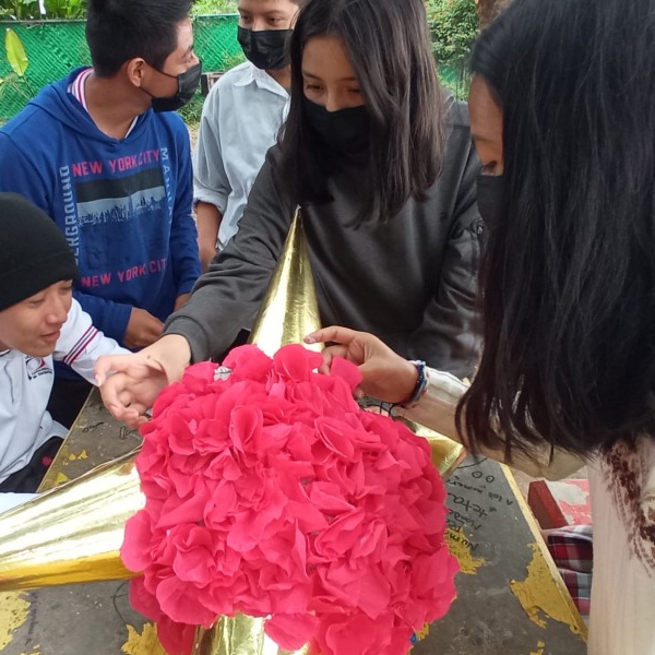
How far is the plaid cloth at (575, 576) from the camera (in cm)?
137.7
